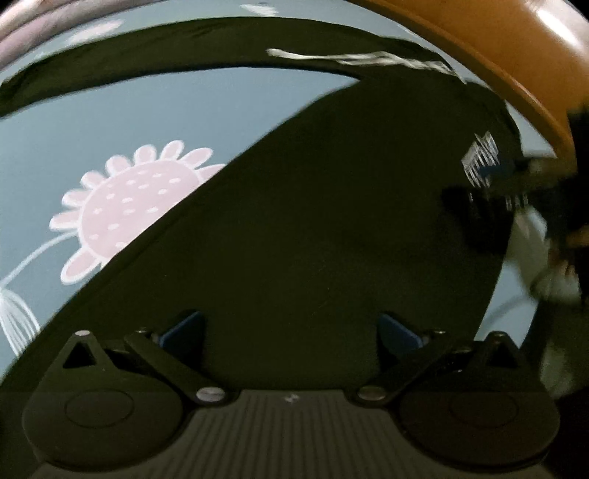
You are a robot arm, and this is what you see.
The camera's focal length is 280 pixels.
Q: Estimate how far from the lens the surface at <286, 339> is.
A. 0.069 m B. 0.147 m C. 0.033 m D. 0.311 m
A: B
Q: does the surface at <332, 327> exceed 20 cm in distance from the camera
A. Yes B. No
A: B
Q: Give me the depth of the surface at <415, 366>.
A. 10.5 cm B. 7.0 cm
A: B
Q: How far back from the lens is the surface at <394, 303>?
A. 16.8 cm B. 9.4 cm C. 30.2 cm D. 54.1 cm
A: A
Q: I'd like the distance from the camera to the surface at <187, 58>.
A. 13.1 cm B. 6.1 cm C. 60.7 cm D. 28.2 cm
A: D
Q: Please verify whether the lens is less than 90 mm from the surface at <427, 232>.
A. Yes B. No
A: B
